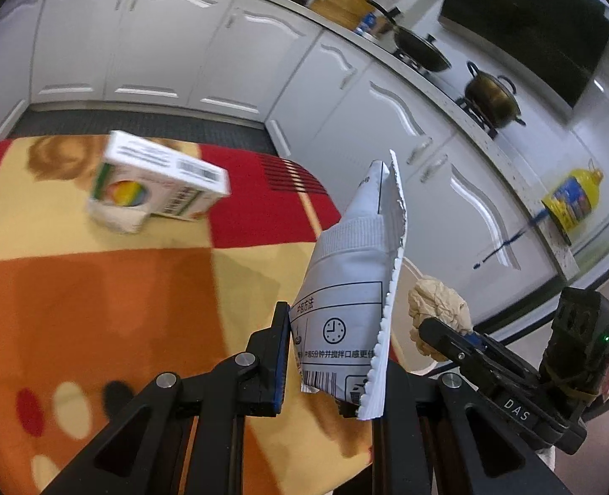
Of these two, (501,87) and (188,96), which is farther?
(188,96)

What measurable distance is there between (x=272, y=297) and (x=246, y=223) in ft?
0.27

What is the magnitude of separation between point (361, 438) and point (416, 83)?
0.84m

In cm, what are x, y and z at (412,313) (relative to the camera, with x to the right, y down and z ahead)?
(8.2, 5.0, 18.0)

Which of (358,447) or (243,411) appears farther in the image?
(358,447)

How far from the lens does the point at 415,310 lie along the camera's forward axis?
179 millimetres

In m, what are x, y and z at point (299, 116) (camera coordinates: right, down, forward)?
(-0.025, -0.620, 1.114)

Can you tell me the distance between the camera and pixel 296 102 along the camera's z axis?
1129 mm

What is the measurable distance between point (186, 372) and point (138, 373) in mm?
36

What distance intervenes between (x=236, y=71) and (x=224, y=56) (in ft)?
0.35

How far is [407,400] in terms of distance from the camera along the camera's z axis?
6.0cm

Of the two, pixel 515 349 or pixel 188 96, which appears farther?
pixel 188 96

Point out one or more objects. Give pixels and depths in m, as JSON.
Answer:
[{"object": "foil pouch", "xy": [353, 277], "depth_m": 0.089}, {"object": "box", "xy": [159, 184], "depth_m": 0.164}]

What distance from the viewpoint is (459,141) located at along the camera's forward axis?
21.95 inches

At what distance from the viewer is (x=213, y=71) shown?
98.2 cm

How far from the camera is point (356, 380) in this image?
7.2cm

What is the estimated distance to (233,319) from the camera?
196 millimetres

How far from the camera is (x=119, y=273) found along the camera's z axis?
0.530 ft
